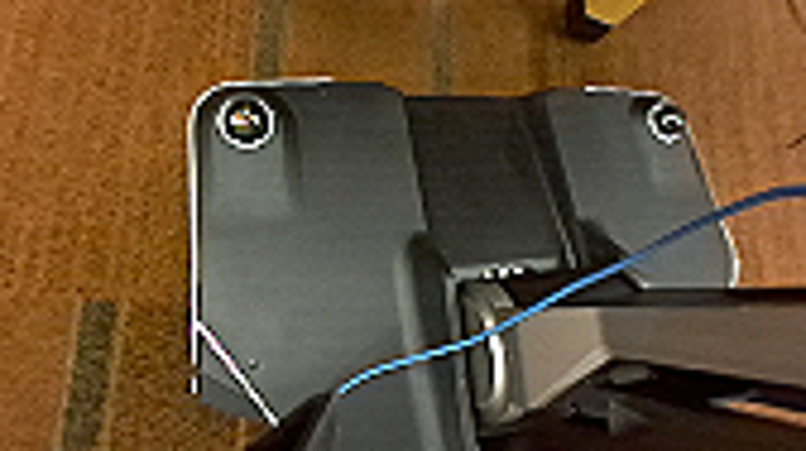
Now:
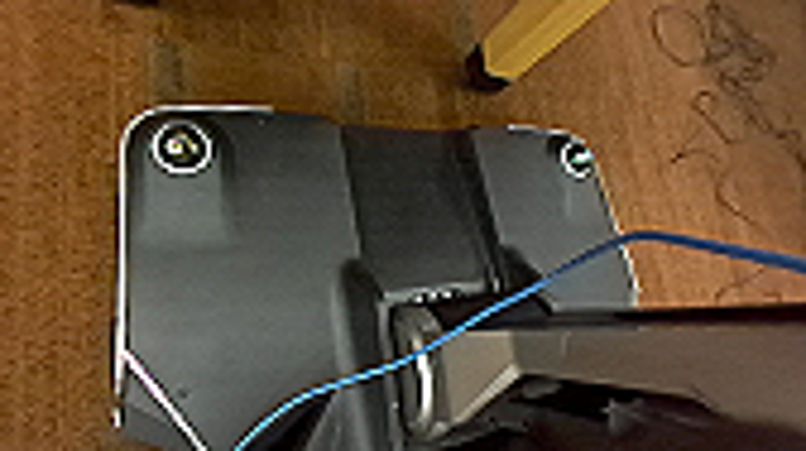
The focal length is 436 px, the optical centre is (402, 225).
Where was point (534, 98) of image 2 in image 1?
[635, 49]
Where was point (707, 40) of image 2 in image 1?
out of view
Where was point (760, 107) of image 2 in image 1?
out of view
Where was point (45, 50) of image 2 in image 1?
out of view
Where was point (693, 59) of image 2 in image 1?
out of view
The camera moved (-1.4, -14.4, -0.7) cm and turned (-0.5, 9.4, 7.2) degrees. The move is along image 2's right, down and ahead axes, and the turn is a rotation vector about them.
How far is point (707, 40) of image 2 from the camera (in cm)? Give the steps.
Same point in image 1: out of view, so can't triangulate
Estimated depth ≈ 148.5 cm
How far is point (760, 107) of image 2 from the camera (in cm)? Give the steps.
Same point in image 1: out of view, so can't triangulate
Estimated depth ≈ 154.4 cm
